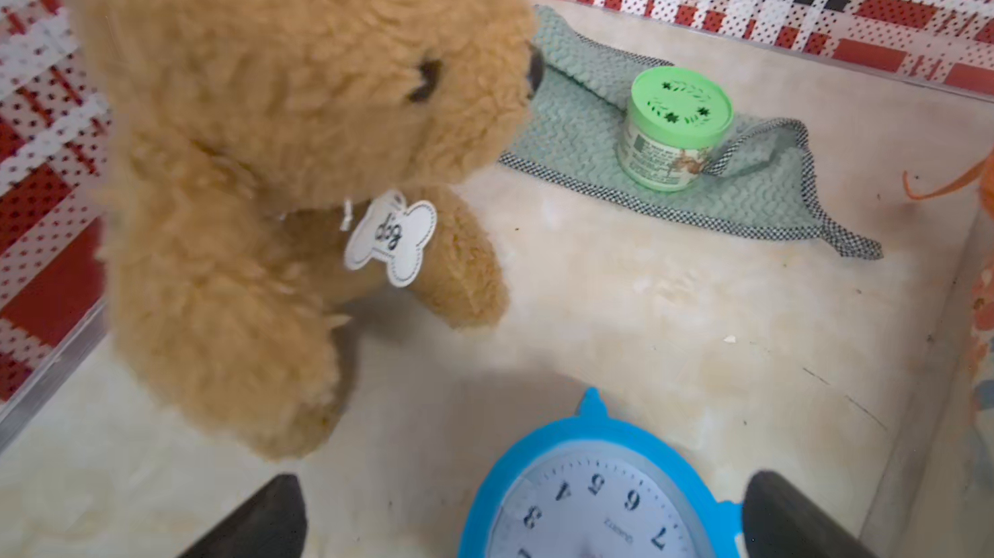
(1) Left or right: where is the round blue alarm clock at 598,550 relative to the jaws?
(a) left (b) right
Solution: b
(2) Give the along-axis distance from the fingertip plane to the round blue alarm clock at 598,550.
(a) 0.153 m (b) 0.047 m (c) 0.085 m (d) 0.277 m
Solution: b
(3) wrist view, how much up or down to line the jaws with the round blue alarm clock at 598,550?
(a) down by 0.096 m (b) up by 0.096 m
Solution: a
